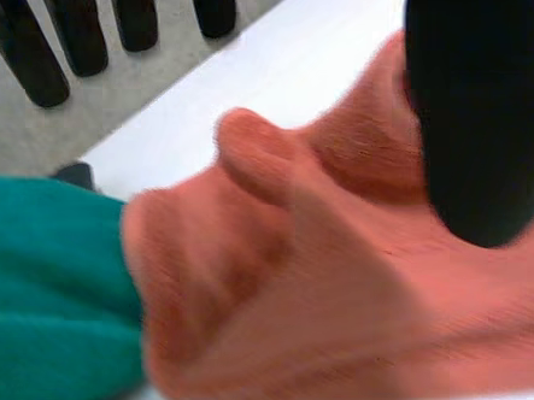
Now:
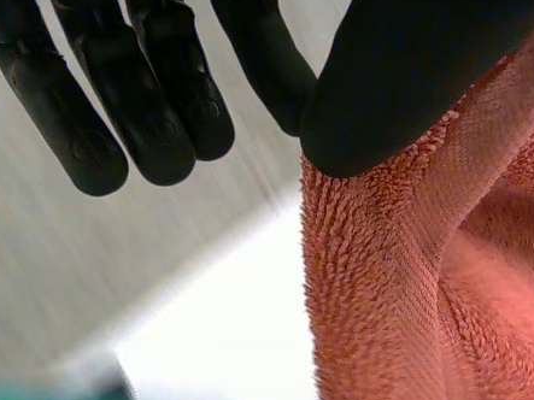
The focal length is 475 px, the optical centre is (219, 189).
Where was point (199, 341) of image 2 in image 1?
[153, 130]
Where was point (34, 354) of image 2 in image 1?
[7, 147]
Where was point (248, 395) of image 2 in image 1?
[184, 164]
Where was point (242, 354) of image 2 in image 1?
[185, 135]
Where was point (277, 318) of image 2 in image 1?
[220, 104]
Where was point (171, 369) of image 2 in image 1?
[127, 154]
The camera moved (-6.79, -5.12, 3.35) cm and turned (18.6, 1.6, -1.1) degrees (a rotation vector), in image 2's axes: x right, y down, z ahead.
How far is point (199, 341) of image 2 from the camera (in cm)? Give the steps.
Match in image 1: (153, 130)
Lens distortion: small
Without the rotation = (153, 130) rotated by (-18.6, -1.6, 1.1) degrees = (138, 284)
Disparity in x = 138 - 199 = -61 px
Pixels from centre = 138 - 219 = -81 px
Depth = (focal length · move right - pixels from centre · move ahead) / disparity = (475 · (-6.79) - (-81) · 3.35) / (-61) = (-3225.25 - (-271.35)) / (-61) = -2953.9 / (-61) = 48.4 cm
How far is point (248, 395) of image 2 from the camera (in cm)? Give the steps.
Match in image 1: (184, 164)
Lens distortion: small
Without the rotation = (184, 164) rotated by (-18.6, -1.6, 1.1) degrees = (168, 321)
Disparity in x = 168 - 248 = -80 px
Pixels from centre = 168 - 219 = -51 px
Depth = (focal length · move right - pixels from centre · move ahead) / disparity = (475 · (-6.79) - (-51) · 3.35) / (-80) = (-3225.25 - (-170.85)) / (-80) = -3054.4 / (-80) = 38.2 cm
